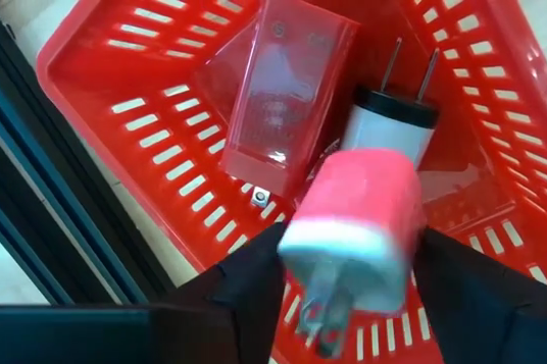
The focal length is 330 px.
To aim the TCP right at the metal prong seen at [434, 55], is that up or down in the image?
Up
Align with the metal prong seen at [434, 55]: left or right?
Right
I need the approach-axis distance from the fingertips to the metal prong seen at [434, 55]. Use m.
Around 0.028 m
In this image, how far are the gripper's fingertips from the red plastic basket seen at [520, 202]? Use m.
Around 0.075 m
